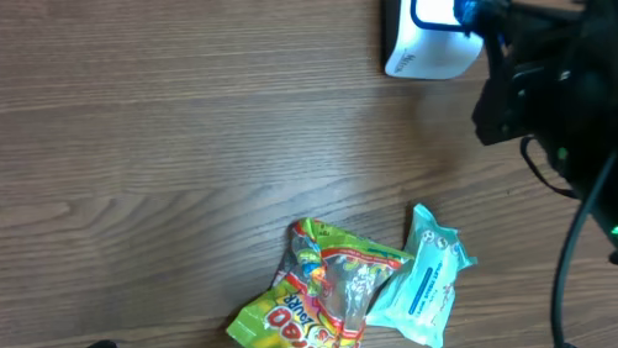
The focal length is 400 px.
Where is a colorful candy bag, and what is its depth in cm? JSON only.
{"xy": [306, 315], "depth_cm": 36.8}
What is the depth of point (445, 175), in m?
0.44
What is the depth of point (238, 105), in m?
0.40
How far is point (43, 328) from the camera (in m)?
0.36
